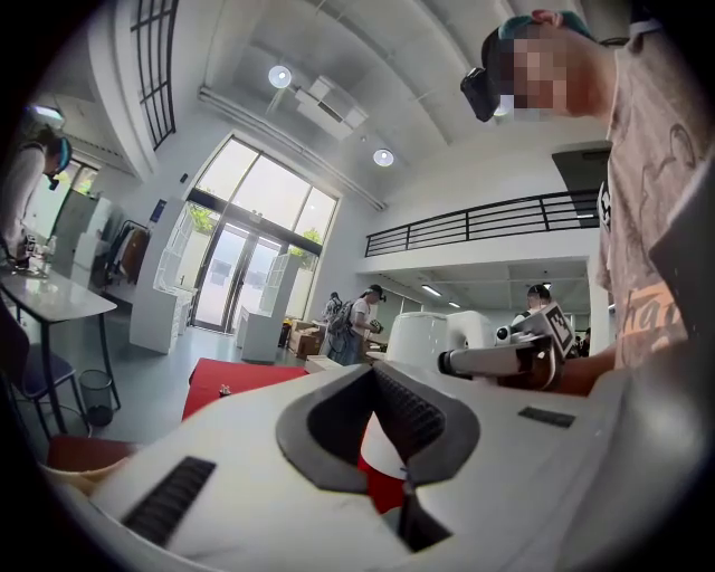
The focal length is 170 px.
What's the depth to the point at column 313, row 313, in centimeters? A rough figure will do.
Roughly 363 centimeters from the viewpoint.
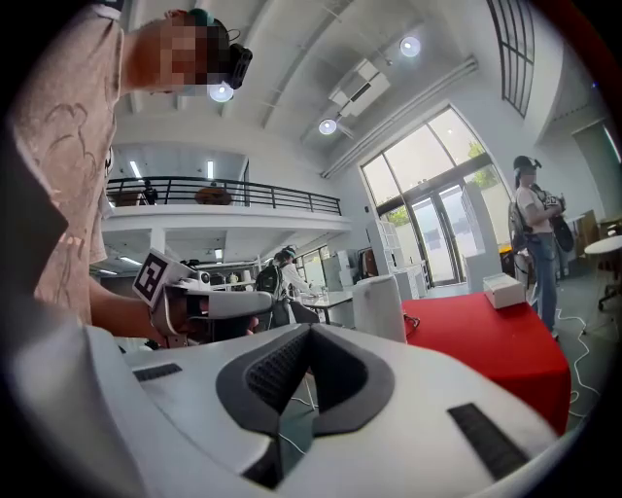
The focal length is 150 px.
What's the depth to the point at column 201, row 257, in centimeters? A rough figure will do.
Roughly 346 centimeters from the viewpoint.
